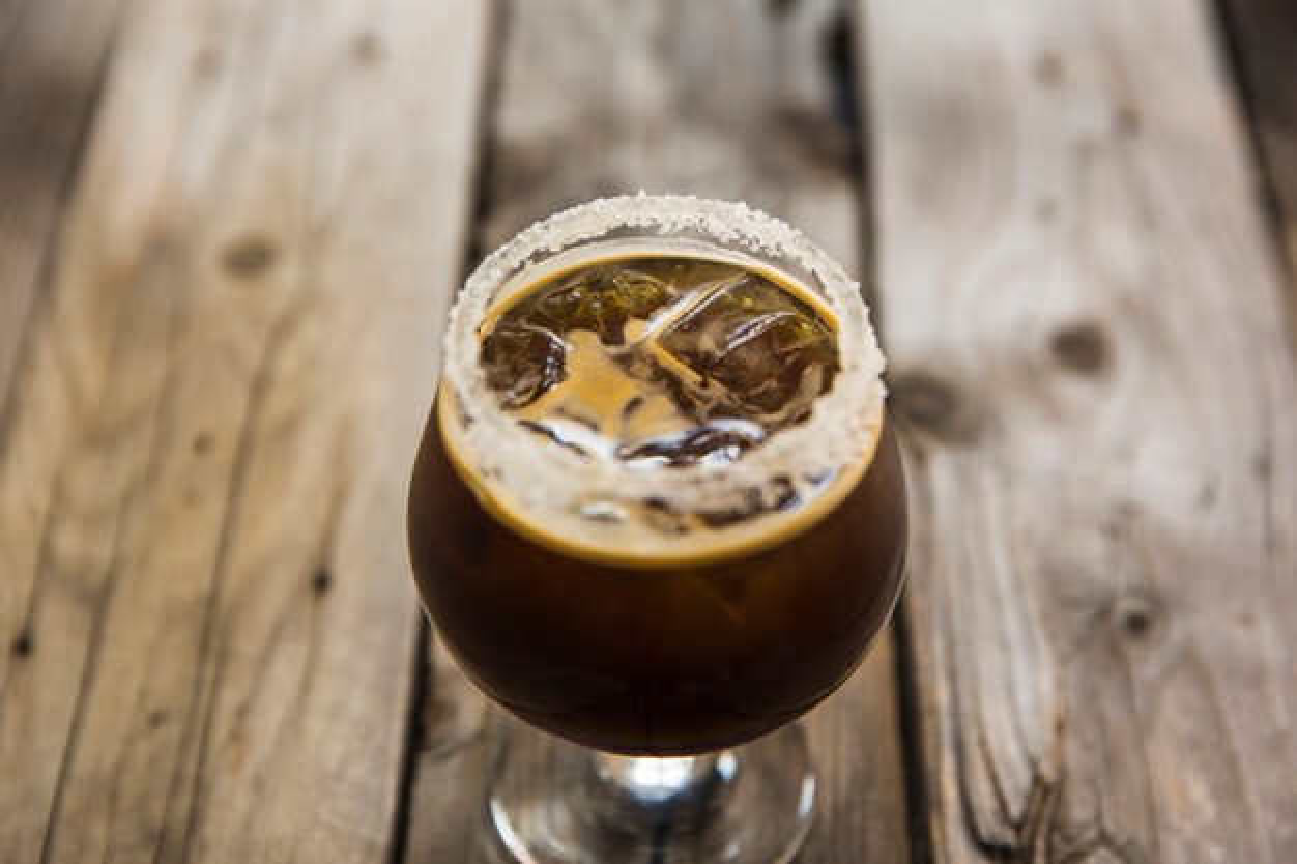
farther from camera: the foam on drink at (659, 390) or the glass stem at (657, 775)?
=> the glass stem
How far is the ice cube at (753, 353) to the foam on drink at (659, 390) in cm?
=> 1.9 centimetres
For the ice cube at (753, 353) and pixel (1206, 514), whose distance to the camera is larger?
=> pixel (1206, 514)
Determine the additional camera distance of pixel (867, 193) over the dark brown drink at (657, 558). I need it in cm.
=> 20.2 centimetres
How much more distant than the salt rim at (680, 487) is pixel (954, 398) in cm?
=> 16.8 centimetres
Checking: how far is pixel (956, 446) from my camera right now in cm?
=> 56.4 centimetres
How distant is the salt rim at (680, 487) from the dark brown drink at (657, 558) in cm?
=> 1.6 centimetres
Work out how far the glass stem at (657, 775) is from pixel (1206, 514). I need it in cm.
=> 13.7 centimetres
